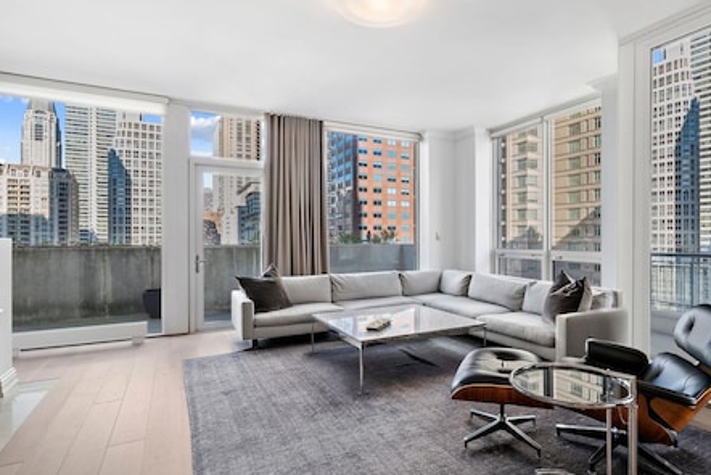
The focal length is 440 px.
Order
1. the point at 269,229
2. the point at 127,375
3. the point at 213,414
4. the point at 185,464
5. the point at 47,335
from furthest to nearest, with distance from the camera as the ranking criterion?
the point at 269,229
the point at 47,335
the point at 127,375
the point at 213,414
the point at 185,464

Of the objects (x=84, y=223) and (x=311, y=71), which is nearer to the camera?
(x=311, y=71)

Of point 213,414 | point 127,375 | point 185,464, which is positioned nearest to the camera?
point 185,464

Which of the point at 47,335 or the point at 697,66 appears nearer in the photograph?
the point at 697,66

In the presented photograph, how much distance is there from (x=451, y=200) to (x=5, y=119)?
213 inches

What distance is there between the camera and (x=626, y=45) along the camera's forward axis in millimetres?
3349

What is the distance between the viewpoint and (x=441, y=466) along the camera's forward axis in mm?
2159

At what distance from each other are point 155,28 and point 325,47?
1.28 meters

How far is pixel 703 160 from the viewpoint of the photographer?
3088 millimetres

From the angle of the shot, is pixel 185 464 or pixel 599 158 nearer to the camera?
pixel 185 464

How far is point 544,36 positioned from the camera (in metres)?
3.37

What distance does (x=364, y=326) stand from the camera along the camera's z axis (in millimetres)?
3758

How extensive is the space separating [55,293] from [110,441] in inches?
126

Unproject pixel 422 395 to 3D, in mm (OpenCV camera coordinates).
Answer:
(510, 1163, 3161)

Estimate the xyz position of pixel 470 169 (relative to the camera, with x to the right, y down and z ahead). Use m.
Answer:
(1.78, -1.03, 6.47)

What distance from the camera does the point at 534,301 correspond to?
4.36 meters

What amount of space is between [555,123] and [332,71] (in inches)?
117

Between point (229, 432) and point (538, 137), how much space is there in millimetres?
4993

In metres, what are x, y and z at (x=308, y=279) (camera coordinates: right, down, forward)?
(-0.54, 0.51, 5.44)

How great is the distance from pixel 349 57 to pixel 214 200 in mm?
2663

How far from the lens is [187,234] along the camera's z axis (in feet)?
17.9

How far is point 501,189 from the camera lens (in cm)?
634

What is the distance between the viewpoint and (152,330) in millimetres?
5410
